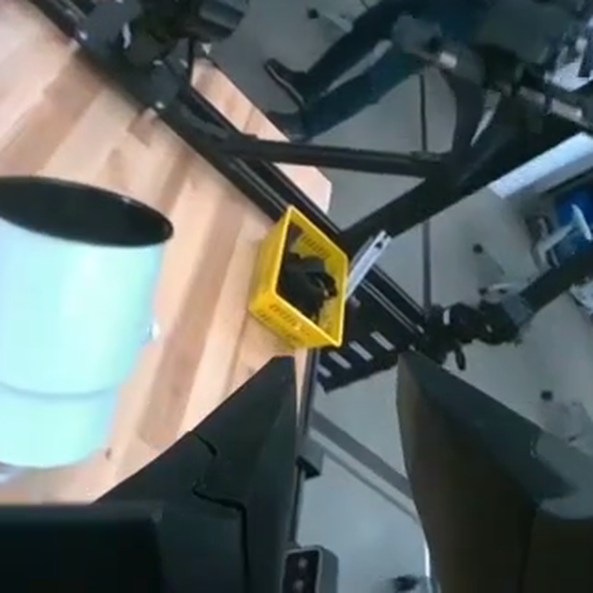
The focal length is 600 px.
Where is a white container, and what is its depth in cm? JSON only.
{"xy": [67, 255], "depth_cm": 30.2}
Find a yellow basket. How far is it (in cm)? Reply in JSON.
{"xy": [304, 334], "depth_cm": 68.6}
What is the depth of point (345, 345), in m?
0.950
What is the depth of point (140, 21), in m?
0.653
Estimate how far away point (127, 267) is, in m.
0.321
